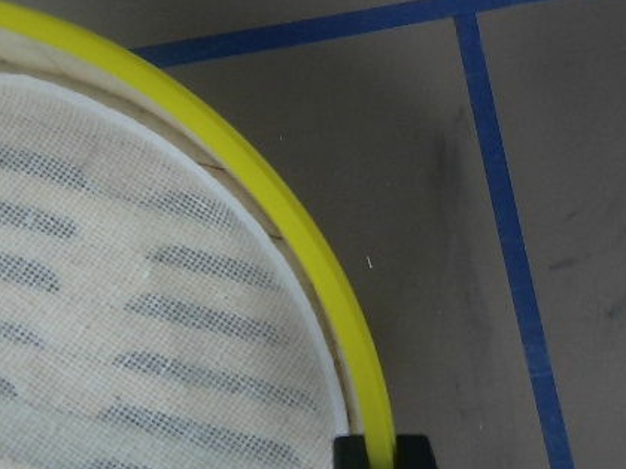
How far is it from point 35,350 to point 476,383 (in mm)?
169

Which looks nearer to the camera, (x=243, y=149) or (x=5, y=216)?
(x=243, y=149)

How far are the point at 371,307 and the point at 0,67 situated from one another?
161 millimetres

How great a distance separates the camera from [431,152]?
0.287m

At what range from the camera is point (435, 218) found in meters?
0.286

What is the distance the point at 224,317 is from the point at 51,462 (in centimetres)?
7.6

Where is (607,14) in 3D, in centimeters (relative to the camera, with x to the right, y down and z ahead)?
(12.8, -9.6, 29.4)

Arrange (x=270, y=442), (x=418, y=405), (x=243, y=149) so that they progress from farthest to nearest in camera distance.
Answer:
(x=418, y=405) → (x=270, y=442) → (x=243, y=149)

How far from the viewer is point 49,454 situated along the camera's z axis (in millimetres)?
230

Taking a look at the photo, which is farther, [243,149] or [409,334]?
[409,334]

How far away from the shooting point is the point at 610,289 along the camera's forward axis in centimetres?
28.9

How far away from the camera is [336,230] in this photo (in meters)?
0.283

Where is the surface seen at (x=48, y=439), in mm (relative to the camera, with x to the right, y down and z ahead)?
(-87, 68, 231)

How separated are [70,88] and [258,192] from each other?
0.079 metres

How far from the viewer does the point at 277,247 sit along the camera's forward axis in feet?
0.676

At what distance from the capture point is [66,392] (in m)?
0.232

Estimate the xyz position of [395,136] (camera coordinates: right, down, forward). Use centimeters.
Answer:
(3.5, -4.1, 28.6)

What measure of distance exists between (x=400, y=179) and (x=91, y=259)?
12.8cm

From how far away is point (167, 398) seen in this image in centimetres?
22.4

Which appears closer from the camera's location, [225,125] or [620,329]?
[225,125]

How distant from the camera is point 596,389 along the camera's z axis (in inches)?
11.28

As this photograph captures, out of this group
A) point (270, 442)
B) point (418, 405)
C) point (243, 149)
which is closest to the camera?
point (243, 149)
